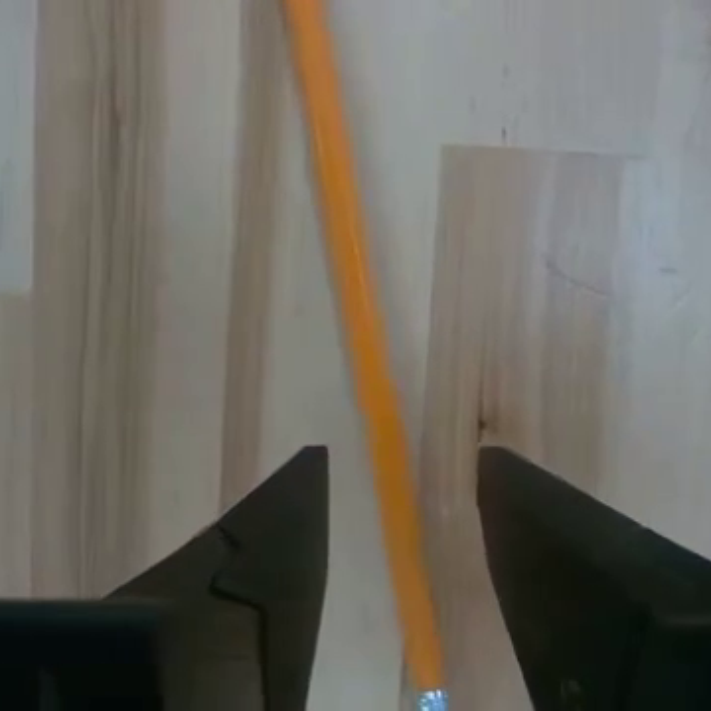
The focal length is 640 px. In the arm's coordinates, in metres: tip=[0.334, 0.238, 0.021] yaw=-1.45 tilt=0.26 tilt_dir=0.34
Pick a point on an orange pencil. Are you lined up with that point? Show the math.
Orange pencil: pixel (362, 376)
Where the gripper would land: (404, 433)
Gap right in the image ≈ -0.009 m
Gap up in the image ≈ 0.012 m
Image right, in the arm's axes = (cos(yaw), sin(yaw)) = (cos(-1.45), sin(-1.45)) = (0.121, -0.993)
Image up, in the arm's axes = (-sin(yaw), cos(yaw)) = (0.993, 0.121)
Move = gap right * image right + gap up * image up = -0.009 * (0.121, -0.993) + 0.012 * (0.993, 0.121) = (0.011, 0.010) m
Target = tip + move = (0.334, 0.238) + (0.011, 0.010) = (0.345, 0.248) m
Length of the move = sqrt(0.011^2 + 0.010^2) = 0.015 m
Lined up (within 0.02 m)? 0.015 < 0.02, so yes
